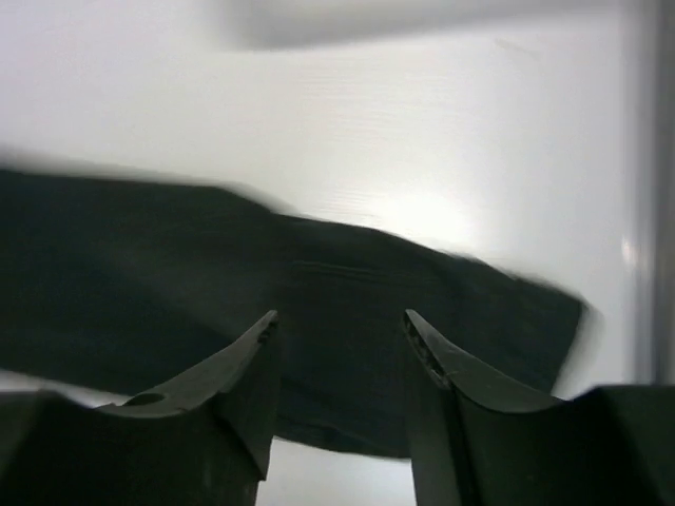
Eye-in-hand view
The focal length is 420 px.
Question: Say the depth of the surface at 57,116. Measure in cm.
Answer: 34.9 cm

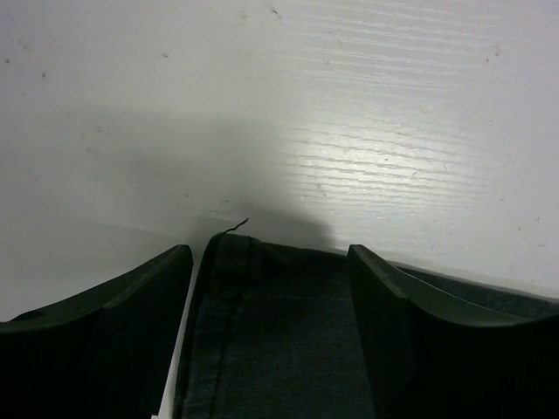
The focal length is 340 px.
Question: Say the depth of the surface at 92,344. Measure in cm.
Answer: 7.3 cm

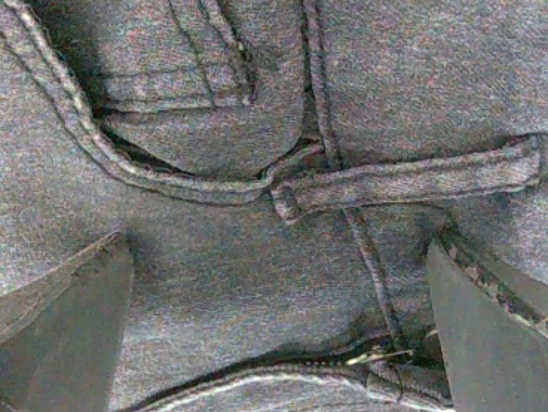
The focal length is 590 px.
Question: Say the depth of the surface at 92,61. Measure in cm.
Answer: 11.9 cm

